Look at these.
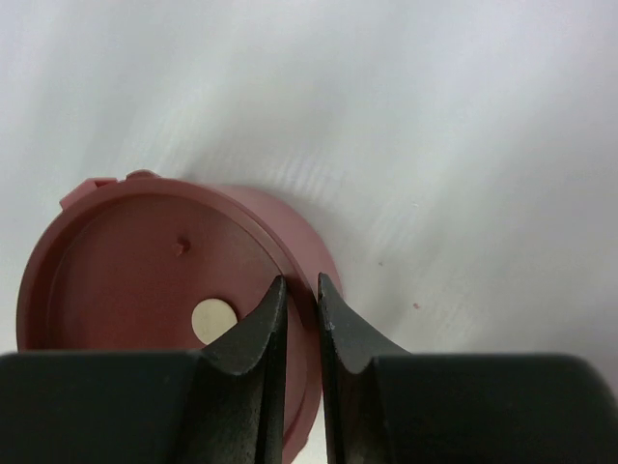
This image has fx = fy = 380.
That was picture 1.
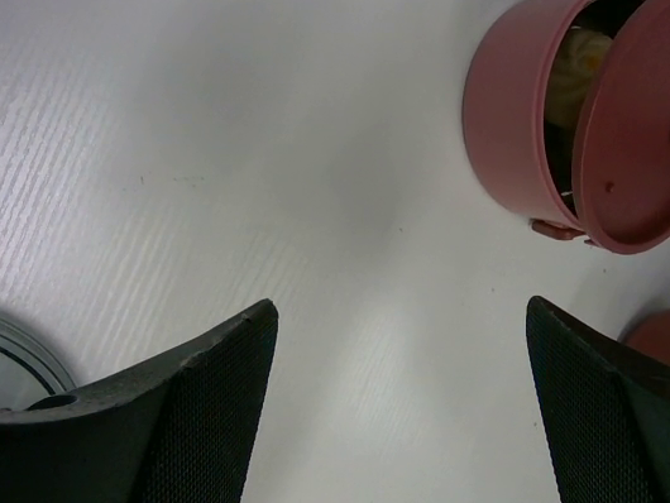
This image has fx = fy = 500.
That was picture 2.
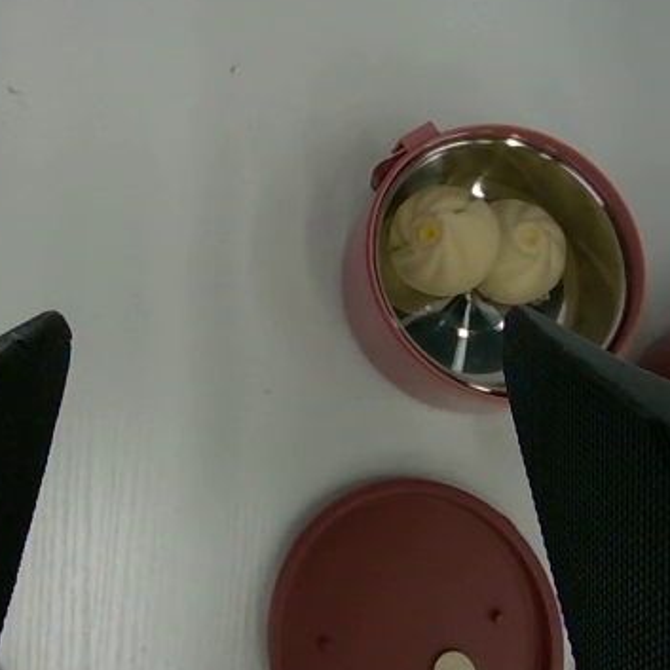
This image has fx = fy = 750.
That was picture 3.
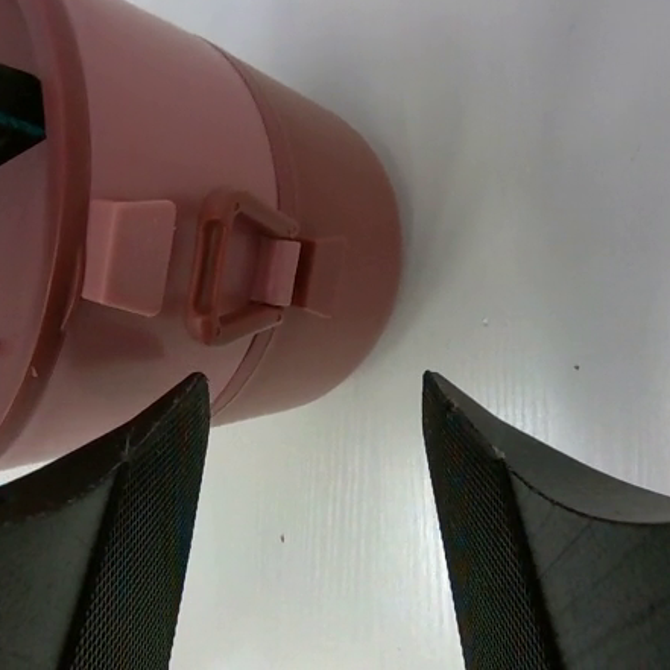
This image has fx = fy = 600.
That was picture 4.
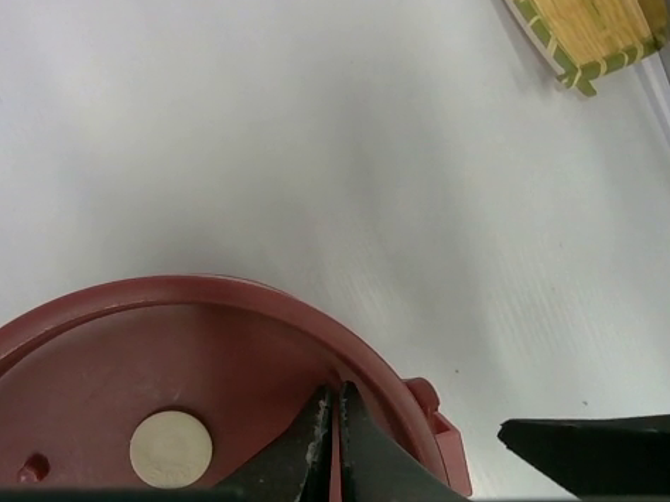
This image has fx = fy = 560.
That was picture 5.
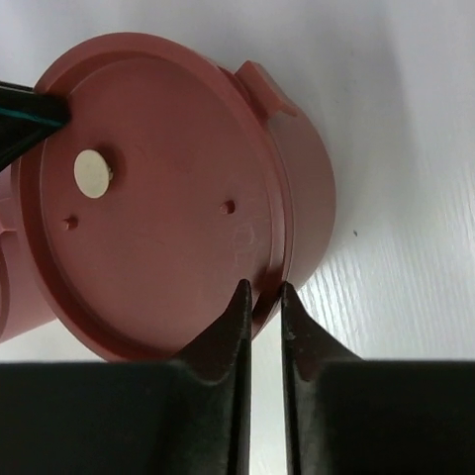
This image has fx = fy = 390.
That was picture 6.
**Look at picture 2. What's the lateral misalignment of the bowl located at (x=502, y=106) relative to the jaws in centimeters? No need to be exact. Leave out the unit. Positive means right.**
6

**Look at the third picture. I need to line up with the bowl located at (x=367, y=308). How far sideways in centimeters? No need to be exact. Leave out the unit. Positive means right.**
4

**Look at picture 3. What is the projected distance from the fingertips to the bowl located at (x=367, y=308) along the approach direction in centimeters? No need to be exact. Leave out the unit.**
13

